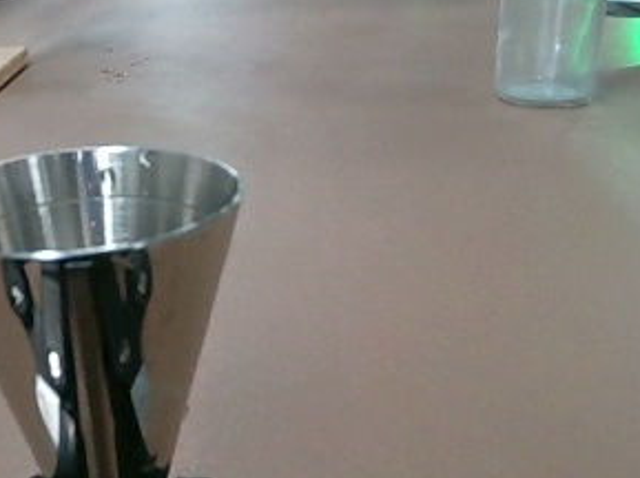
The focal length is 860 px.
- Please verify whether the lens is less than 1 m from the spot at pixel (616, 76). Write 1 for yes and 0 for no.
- 1
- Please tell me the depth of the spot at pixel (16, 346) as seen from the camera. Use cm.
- I'd say 10.6 cm.
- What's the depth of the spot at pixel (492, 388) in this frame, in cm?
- About 29.7 cm from the camera.
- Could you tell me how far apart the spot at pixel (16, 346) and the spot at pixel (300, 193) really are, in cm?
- The distance is about 37.0 cm.
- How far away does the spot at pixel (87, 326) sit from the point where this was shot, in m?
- 0.103 m from the camera.
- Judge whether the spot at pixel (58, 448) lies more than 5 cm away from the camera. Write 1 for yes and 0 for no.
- 1
